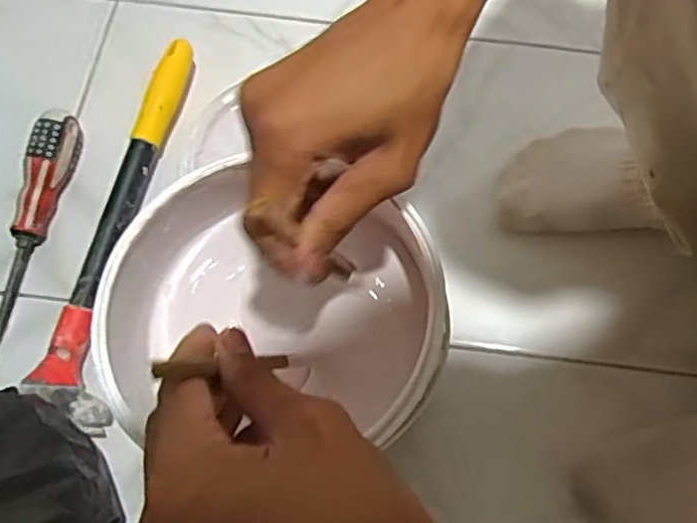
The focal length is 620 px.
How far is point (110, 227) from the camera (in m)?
0.497
